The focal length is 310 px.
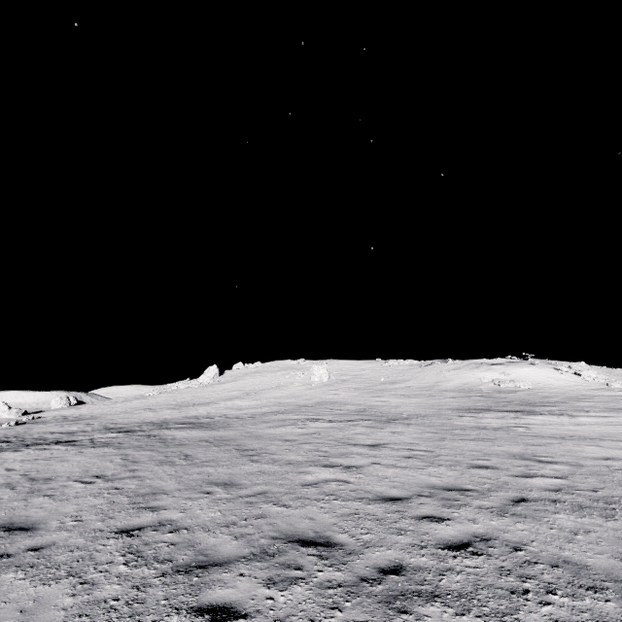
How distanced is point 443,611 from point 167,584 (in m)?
3.50

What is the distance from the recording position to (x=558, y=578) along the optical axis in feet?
13.4

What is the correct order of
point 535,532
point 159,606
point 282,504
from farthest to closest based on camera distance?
point 282,504 → point 535,532 → point 159,606

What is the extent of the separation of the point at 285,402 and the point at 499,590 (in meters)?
28.3

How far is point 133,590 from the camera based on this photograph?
4.07 metres

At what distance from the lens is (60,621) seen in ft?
11.7

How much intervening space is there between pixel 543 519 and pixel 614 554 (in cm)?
123

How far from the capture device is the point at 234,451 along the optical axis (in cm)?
1228

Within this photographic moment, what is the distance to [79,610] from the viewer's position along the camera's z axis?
3.72m

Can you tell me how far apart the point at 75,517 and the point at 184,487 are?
2.38 m

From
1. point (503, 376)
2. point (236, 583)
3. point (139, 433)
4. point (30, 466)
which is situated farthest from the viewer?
point (503, 376)

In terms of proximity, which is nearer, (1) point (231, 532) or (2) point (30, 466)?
(1) point (231, 532)

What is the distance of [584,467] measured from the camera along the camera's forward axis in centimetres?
888

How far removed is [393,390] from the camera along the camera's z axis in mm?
32969

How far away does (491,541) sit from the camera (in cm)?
505

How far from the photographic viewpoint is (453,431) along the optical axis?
14.9m

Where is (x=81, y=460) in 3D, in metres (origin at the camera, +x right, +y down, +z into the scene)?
(-8.74, 5.67, 11.82)

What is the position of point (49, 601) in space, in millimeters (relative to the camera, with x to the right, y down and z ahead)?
(-3295, 3649, 3912)

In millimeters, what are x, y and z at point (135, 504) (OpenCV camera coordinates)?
(-4019, 4442, 7125)

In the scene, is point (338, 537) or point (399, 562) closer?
point (399, 562)

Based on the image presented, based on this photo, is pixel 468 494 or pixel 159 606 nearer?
pixel 159 606

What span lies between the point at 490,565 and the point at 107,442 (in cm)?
1715

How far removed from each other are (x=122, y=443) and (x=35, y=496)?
7.62 metres
